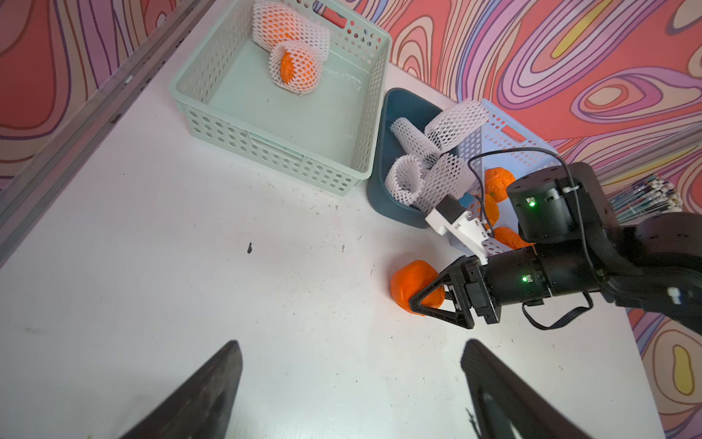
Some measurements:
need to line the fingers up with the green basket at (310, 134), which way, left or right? left
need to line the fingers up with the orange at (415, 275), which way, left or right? right
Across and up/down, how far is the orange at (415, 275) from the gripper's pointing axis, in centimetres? right by 8.9 centimetres; down by 13.7 centimetres
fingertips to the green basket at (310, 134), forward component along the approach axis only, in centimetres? 37.2 centimetres
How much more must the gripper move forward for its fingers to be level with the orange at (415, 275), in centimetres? 20.9 centimetres
